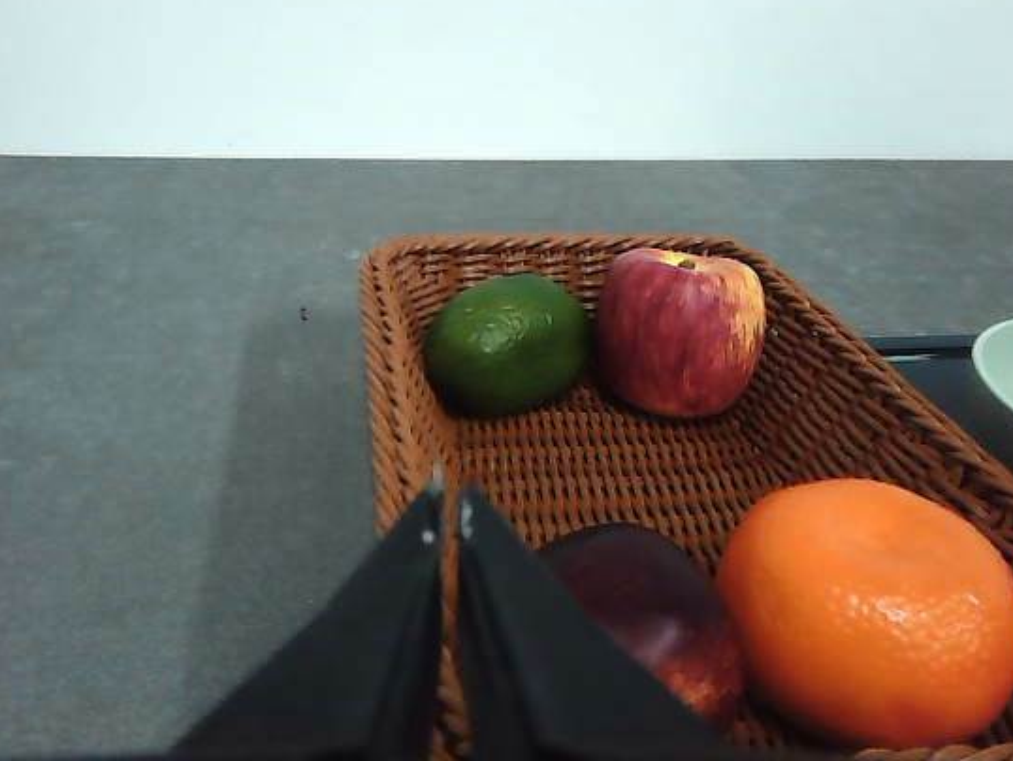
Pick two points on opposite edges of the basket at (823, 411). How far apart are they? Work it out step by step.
True size ≈ 20.9 cm
Endpoints: (366, 355), (973, 443)
Size in the image = √((973 - 366)² + (443 - 355)²) = 613 px
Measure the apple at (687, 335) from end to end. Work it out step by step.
True size ≈ 6.7 cm
Endpoints: (597, 323), (761, 345)
Size in the image = √((761 - 597)² + (345 - 323)²) = 165 px
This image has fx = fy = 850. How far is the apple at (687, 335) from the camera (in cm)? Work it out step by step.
Depth = focal length × true size / size in the image = 850 × 6.7 / 165 = 34.5 cm
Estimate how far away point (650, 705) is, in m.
0.074
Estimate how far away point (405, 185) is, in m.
0.681
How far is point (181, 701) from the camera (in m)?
0.255
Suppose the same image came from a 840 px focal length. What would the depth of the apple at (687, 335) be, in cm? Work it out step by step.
Depth = focal length × true size / size in the image = 840 × 6.7 / 165 = 34.1 cm
